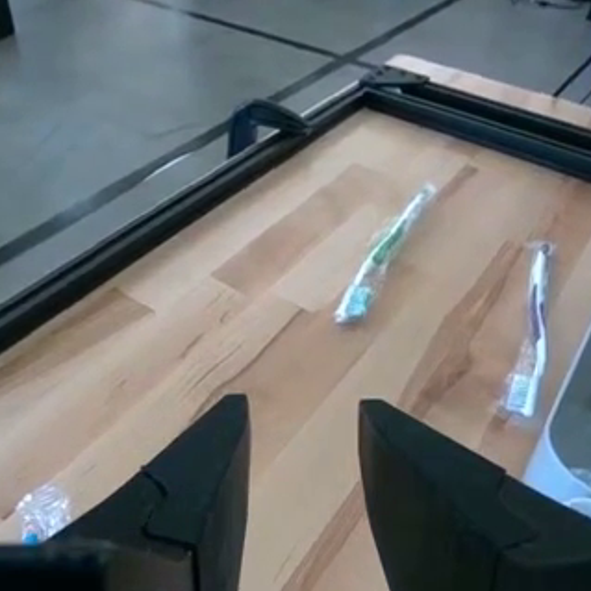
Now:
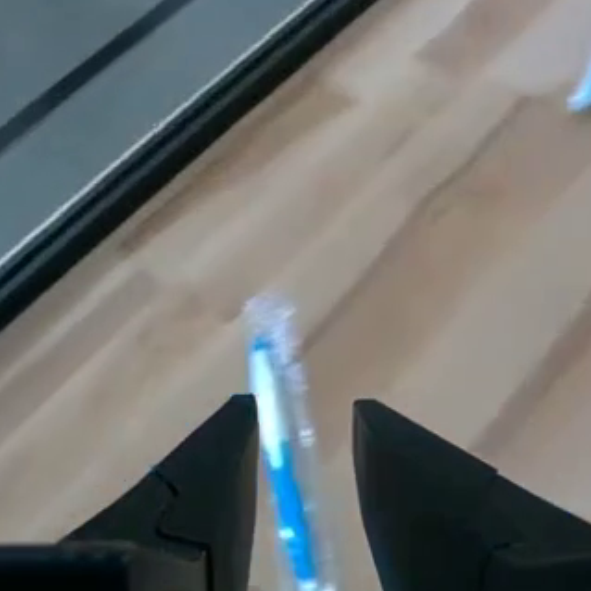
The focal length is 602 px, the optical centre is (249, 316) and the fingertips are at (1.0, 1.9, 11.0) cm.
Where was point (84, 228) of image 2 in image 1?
out of view
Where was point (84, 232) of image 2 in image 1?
out of view
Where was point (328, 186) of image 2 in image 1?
[121, 384]
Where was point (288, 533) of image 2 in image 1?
out of view
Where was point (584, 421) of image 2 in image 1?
out of view
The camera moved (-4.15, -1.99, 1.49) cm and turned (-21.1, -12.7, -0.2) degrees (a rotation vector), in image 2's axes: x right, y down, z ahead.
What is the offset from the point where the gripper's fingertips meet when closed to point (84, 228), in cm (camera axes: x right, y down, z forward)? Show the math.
Same point in image 1: out of view, so can't triangulate
Depth by eye ≈ 34.6 cm
Right of the camera = (x - centre x) * depth / focal length = (84 - 249) * 34.6 / 602 = -9.5 cm
Down from the camera = (y - centre y) * depth / focal length = (228 - 316) * 34.6 / 602 = -5.1 cm
From the fingertips = (right, down, depth) - fingertips = (-9.5, -5.1, 34.6) - (1.0, 1.9, 11.0) = (-10.5, -7.0, 23.6) cm
Is that point where the fingertips would close? no
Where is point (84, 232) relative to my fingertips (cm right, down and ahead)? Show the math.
Same point in image 1: out of view, so can't triangulate
Depth by eye ≈ 34.6 cm
Right of the camera = (x - centre x) * depth / focal length = (84 - 249) * 34.6 / 602 = -9.5 cm
Down from the camera = (y - centre y) * depth / focal length = (232 - 316) * 34.6 / 602 = -4.8 cm
From the fingertips = (right, down, depth) - fingertips = (-9.5, -4.8, 34.6) - (1.0, 1.9, 11.0) = (-10.5, -6.7, 23.6) cm
Is that point where the fingertips would close? no
